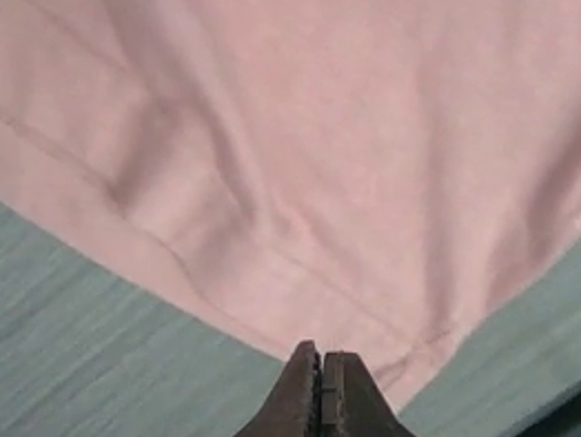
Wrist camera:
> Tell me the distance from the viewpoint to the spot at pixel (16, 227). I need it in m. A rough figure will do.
0.24 metres
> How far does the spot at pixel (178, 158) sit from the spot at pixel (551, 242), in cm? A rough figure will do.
12 centimetres
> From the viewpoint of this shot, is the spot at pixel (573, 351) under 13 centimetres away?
no
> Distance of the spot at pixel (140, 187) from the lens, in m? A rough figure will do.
0.24 metres
